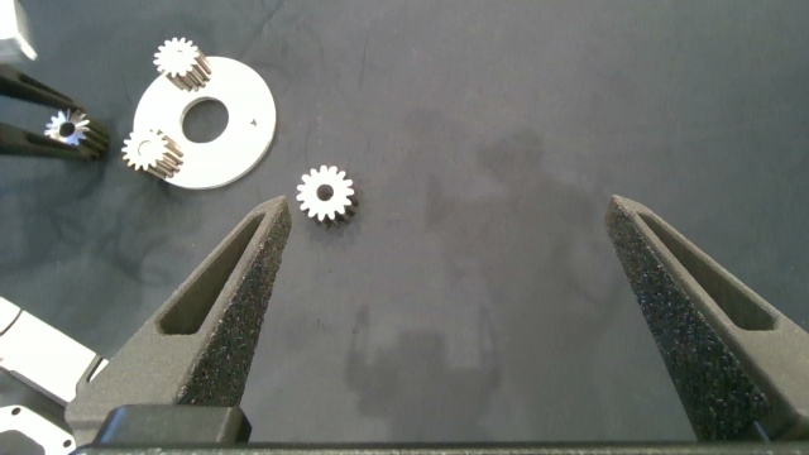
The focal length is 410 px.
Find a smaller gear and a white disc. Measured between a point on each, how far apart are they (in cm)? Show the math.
Smaller gear: pixel (153, 153), depth: about 36.0 cm
White disc: pixel (218, 159), depth: about 38.7 cm
Gap in the image plane: about 4.5 cm
Depth gap = 38.7 - 36.0 = 2.7 cm
Distance = sqrt(gap in the image plane^2 + depth gap^2) = sqrt(4.5^2 + 2.7^2) = 5.2 cm
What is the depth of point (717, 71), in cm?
40.7
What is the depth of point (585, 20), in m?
0.422
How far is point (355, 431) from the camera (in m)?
0.343
